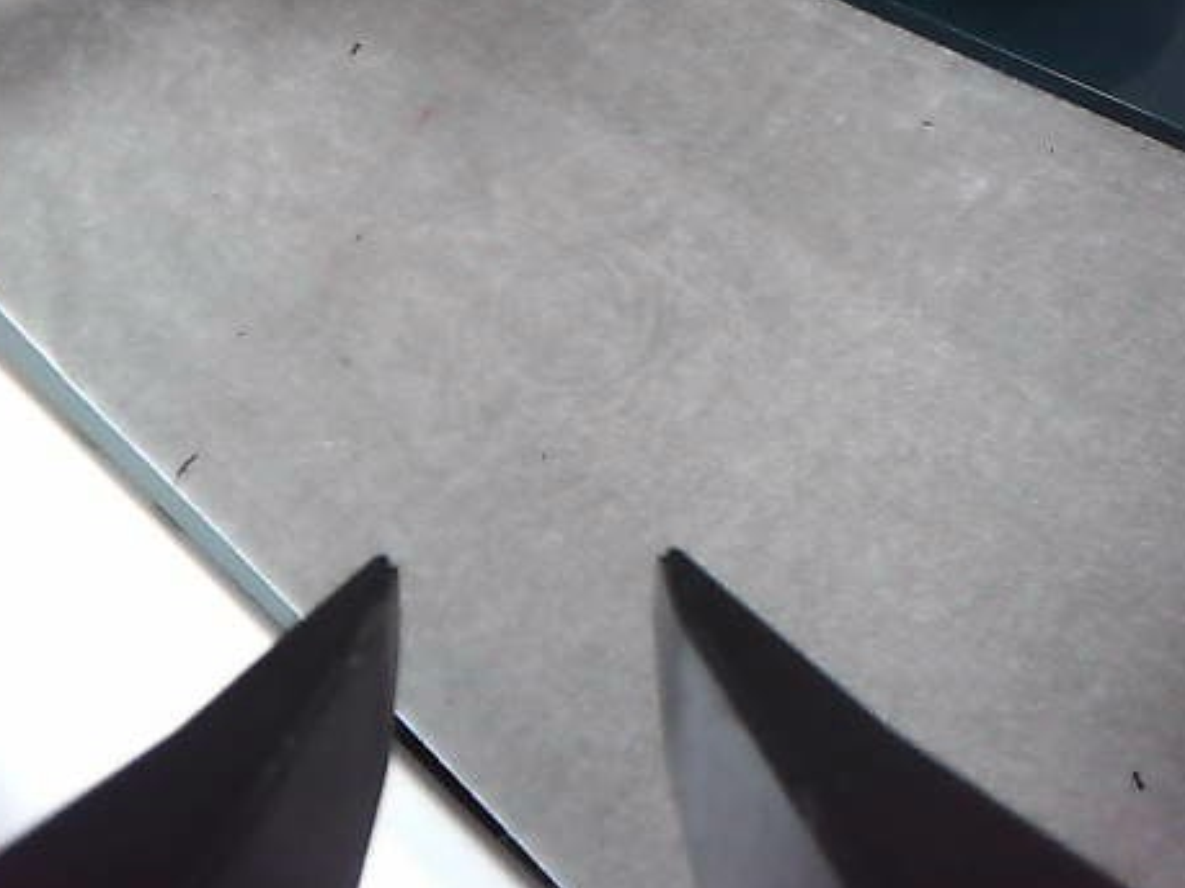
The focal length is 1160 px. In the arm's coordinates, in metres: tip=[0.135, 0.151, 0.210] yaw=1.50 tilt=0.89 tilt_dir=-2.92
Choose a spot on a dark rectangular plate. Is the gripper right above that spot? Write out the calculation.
Dark rectangular plate: pixel (1175, 21)
Going straight down, the gripper lands at: (781, 776)
Offset right in the picture ~ 0.127 m
Offset up in the picture ~ 0.193 m
Picture right, in the arm's axes = (cos(yaw), sin(yaw)) = (cos(1.50), sin(1.50)) = (0.071, 0.997)
Picture up, in the arm's axes = (-sin(yaw), cos(yaw)) = (-0.997, 0.071)
Move = offset right * picture right + offset up * picture up = 0.127 * (0.071, 0.997) + 0.193 * (-0.997, 0.071) = (-0.183, 0.140) m
New position = tip + move = (0.135, 0.151) + (-0.183, 0.140) = (-0.048, 0.291) m
Distance to move = sqrt((-0.183)**2 + 0.140**2) = 0.230 m
Lined up (within 0.02 m)? 0.230 >= 0.02, so no
